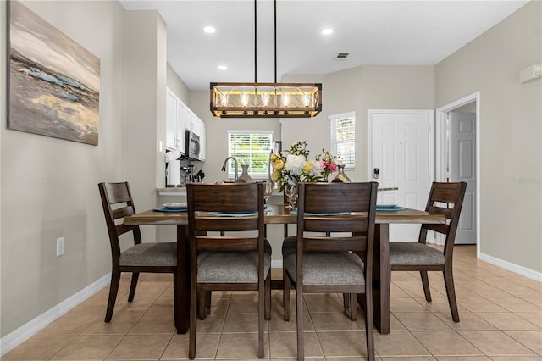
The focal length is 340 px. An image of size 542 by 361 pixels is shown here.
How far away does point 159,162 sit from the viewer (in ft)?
11.6

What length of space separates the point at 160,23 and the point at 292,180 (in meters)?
2.51

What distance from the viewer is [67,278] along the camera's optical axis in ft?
7.93

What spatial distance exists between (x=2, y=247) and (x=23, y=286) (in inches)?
12.4

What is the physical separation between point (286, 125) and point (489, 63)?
286cm

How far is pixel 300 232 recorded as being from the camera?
5.51 ft

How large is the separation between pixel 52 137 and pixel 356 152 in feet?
13.3

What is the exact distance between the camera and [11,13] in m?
1.85

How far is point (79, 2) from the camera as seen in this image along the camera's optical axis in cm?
257

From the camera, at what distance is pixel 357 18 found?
365cm

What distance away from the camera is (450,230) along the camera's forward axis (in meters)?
2.18

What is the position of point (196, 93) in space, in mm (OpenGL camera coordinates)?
(-1448, 1696, -6578)

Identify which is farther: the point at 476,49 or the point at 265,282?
the point at 476,49

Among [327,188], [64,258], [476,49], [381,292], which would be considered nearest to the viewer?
[327,188]

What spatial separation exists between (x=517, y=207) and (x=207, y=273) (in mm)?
3368

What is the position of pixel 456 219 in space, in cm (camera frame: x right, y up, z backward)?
(121, -26, -219)

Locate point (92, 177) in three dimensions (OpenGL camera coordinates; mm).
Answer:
(-1479, 25, -2793)

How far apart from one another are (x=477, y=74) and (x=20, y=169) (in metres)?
4.70

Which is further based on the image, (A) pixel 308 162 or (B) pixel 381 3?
(B) pixel 381 3

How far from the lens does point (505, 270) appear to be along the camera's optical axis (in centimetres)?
353

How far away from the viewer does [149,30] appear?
3.45 m

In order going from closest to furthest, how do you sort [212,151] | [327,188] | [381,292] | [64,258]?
1. [327,188]
2. [381,292]
3. [64,258]
4. [212,151]
